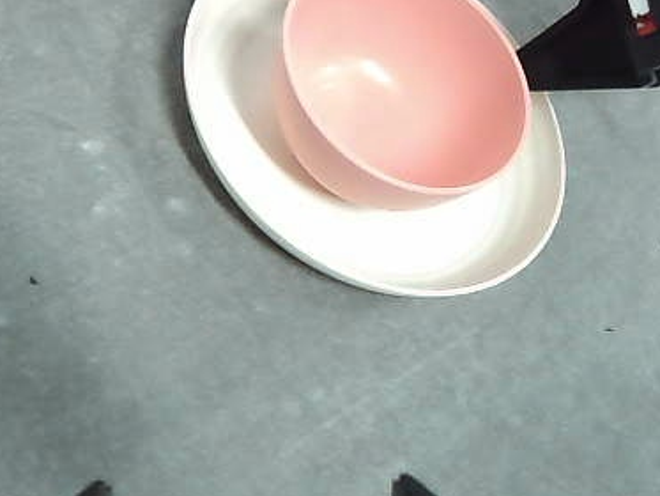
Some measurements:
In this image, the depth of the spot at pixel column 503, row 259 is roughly 39.7 cm.
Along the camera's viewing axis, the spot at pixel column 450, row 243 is 40.2 cm out.
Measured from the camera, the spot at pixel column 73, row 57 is 36.1 cm away.
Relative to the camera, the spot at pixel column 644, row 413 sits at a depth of 41.4 cm.
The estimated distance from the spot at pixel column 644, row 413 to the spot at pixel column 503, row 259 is 10.8 cm.
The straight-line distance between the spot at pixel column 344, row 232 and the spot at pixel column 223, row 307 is 7.4 cm.
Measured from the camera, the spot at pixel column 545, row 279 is 42.7 cm away.
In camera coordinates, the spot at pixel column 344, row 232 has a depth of 38.0 cm.
